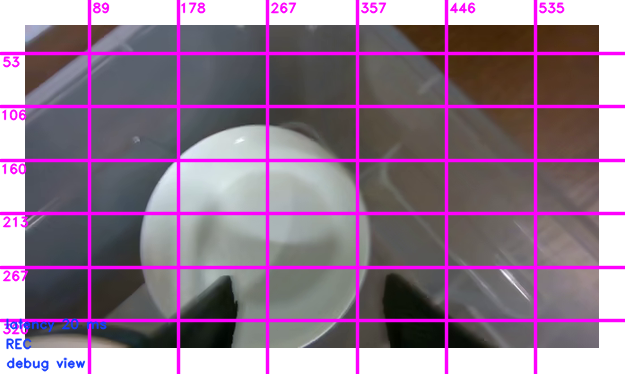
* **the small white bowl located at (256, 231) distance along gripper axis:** 0.094 m.
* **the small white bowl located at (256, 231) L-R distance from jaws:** 0.038 m left.
